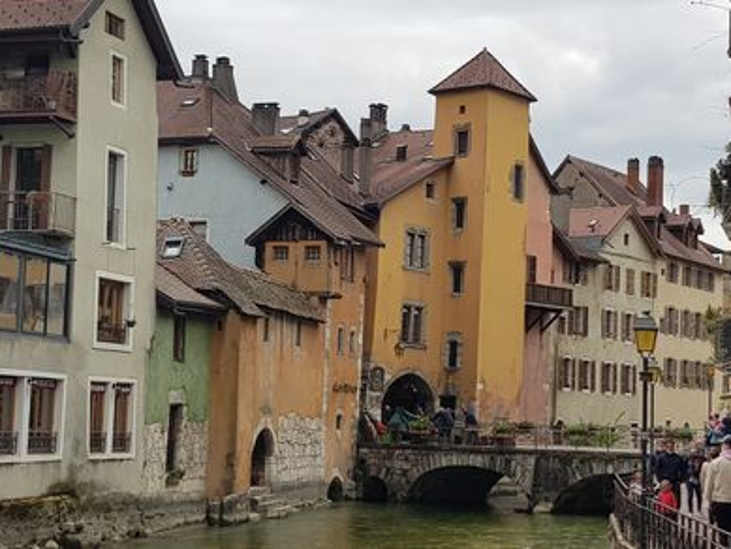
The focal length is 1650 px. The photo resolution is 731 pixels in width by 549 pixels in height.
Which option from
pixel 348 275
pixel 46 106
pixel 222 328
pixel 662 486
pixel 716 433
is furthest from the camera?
pixel 348 275

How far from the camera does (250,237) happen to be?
59269 mm

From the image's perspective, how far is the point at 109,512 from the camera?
1620 inches

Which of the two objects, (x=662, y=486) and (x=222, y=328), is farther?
(x=222, y=328)

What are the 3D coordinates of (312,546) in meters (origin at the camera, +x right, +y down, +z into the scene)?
(-1.30, 6.74, 41.11)

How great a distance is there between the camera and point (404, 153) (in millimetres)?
74987

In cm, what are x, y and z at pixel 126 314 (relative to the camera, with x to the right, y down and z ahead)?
(-614, 104, 4280)

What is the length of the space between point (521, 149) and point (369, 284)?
10.1 meters

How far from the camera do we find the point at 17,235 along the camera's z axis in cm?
3935

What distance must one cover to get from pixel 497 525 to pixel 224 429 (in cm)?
1004

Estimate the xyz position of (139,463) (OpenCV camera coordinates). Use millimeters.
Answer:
(-5855, 4908, 43200)

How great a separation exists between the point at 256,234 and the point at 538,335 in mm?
19825

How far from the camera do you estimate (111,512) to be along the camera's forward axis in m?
41.2

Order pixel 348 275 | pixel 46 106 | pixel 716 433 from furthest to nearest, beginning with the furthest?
pixel 348 275
pixel 46 106
pixel 716 433

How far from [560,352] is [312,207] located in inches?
861

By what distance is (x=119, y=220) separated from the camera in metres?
42.2

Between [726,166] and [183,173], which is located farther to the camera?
[183,173]

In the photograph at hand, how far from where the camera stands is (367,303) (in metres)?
65.4

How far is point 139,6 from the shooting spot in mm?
42886

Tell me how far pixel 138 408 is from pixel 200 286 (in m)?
5.73

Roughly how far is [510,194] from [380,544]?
29.8m

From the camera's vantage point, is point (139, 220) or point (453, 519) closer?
point (139, 220)

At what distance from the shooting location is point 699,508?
3149 cm
